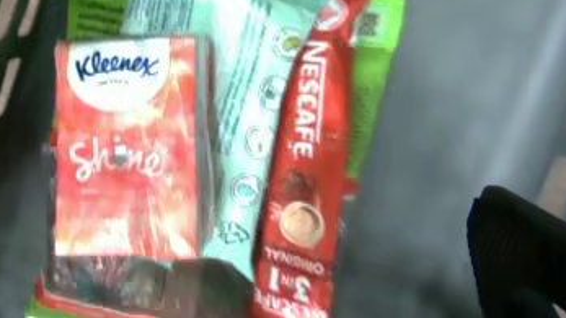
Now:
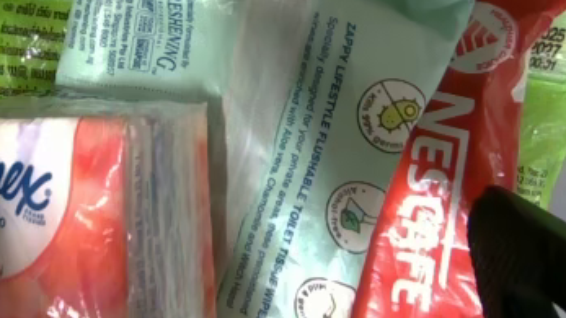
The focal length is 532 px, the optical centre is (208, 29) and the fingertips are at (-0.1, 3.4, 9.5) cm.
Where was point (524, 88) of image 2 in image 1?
[355, 41]
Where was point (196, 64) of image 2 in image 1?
[194, 25]
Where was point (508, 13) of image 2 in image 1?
[343, 2]
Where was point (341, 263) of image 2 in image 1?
[267, 116]
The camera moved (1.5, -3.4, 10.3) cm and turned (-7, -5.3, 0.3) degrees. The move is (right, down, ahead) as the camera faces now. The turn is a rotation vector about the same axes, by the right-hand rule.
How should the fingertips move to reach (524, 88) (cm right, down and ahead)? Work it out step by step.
Match in image 1: (355, 41)
Lens distortion: small
Without the rotation = (355, 41) rotated by (7, 5.3, -0.3) degrees = (410, -26)
Shift in x = 410 - 524 = -114 px
Pixels from centre = 410 - 208 = 202 px
Depth = (focal length · move right - pixels from centre · move ahead) / shift = (532 · 1.5 - 202 · 10.3) / (-114) = (798 - 2080.6) / (-114) = -1282.6 / (-114) = 11.3 cm
Right of the camera = (x - centre x) · depth / focal length = (524 - 208) · 11.3 / 532 = 6.7 cm
Down from the camera = (y - centre y) · depth / focal length = (88 - 29) · 11.3 / 532 = 1.3 cm
Offset = (right, down, depth) - fingertips = (6.7, 1.3, 11.3) - (-0.1, 3.4, 9.5) = (6.8, -2.1, 1.8) cm
Is that point where the fingertips would close? no
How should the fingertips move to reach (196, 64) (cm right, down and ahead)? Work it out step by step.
Match in image 1: (194, 25)
Lens distortion: small
Without the rotation = (194, 25) rotated by (7, 5.3, -0.3) degrees = (243, -41)
Shift in y = -41 - 64 = -105 px
Pixels from centre = -41 - 29 = -70 px
Depth = (focal length · move down - pixels from centre · move ahead) / shift = (532 · (-3.4) - (-70) · 10.3) / (-105) = (-1808.8 - (-721)) / (-105) = -1087.8 / (-105) = 10.4 cm
Right of the camera = (x - centre x) · depth / focal length = (196 - 208) · 10.4 / 532 = -0.2 cm
Down from the camera = (y - centre y) · depth / focal length = (64 - 29) · 10.4 / 532 = 0.7 cm
Offset = (right, down, depth) - fingertips = (-0.2, 0.7, 10.4) - (-0.1, 3.4, 9.5) = (-0.1, -2.7, 0.9) cm
Is that point where the fingertips would close? no
